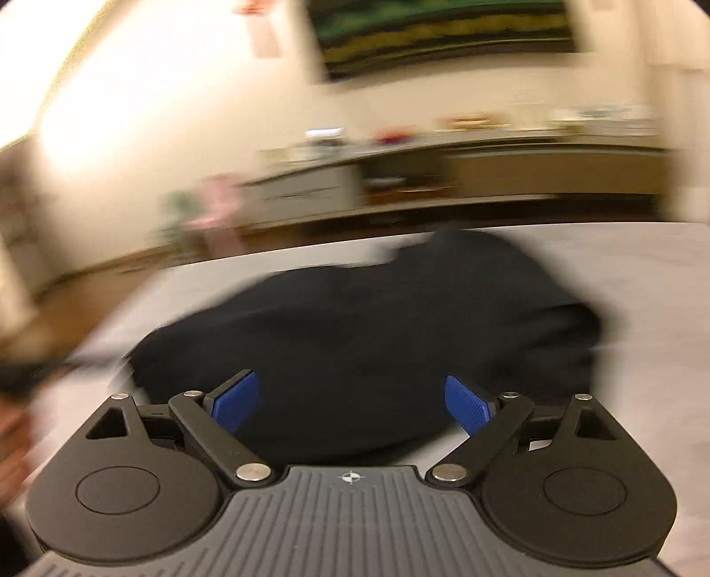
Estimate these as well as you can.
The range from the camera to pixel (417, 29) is 1.14 m.
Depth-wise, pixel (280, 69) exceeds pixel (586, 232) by 1.04 m.
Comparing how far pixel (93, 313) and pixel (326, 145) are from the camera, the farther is pixel (93, 313).
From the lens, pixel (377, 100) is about 1.49 m away.
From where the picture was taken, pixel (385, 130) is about 1.60 m away.
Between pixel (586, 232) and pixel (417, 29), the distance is 1.33 m.
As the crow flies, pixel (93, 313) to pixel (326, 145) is 2.47 m.
